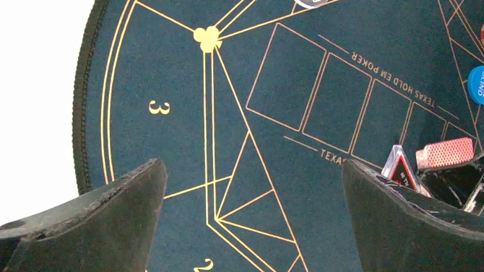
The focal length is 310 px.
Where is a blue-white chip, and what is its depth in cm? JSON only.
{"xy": [482, 79], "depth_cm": 39.7}
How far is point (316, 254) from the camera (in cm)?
31.2
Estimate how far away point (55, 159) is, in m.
0.230
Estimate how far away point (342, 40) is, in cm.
32.2
